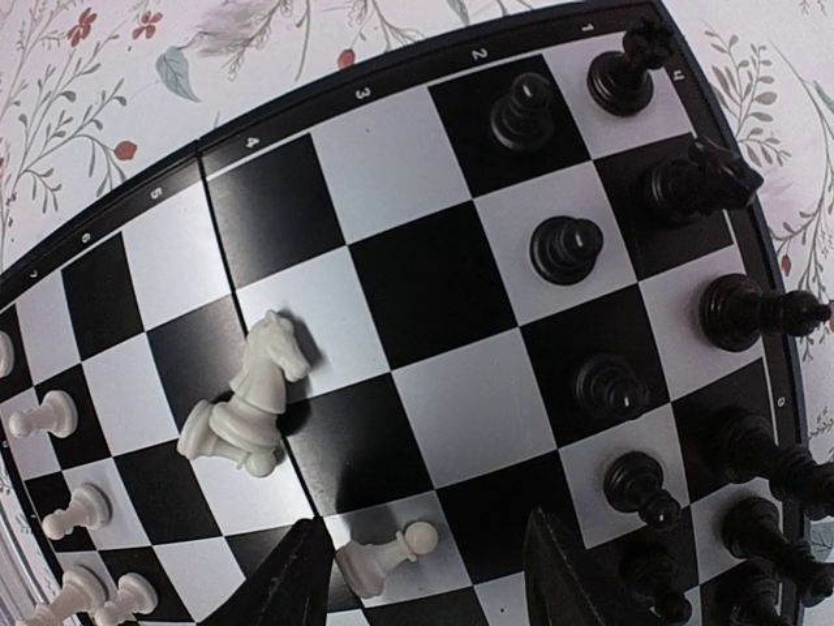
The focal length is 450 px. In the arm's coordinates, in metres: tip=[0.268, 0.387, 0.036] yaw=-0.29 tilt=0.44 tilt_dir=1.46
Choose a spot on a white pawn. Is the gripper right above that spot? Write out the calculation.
White pawn: at (385, 554)
Where the gripper would land: (427, 523)
Gap right in the image: about -0.010 m
Gap up in the image: about -0.008 m
Image right, in the arm's axes = (cos(yaw), sin(yaw)) = (cos(-0.29), sin(-0.29)) = (0.958, -0.286)
Image up, in the arm's axes = (-sin(yaw), cos(yaw)) = (0.286, 0.958)
Move = gap right * image right + gap up * image up = -0.010 * (0.958, -0.286) + (-0.008) * (0.286, 0.958) = (-0.012, -0.005) m
Target = tip + move = (0.268, 0.387) + (-0.012, -0.005) = (0.256, 0.382) m
Distance to move = sqrt((-0.012)^2 + (-0.005)^2) = 0.013 m
Lined up (within 0.02 m)? 0.013 < 0.02, so yes
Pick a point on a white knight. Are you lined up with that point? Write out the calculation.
White knight: at (267, 365)
Where the gripper would land: (427, 523)
Gap right in the image: about -0.035 m
Gap up in the image: about 0.041 m
Image right, in the arm's axes = (cos(yaw), sin(yaw)) = (cos(-0.29), sin(-0.29)) = (0.958, -0.286)
Image up, in the arm's axes = (-sin(yaw), cos(yaw)) = (0.286, 0.958)
Move = gap right * image right + gap up * image up = -0.035 * (0.958, -0.286) + 0.041 * (0.286, 0.958) = (-0.022, 0.049) m
Target = tip + move = (0.268, 0.387) + (-0.022, 0.049) = (0.246, 0.436) m
Distance to move = sqrt((-0.022)^2 + 0.049^2) = 0.054 m
Lined up (within 0.02 m)? 0.054 >= 0.02, so no
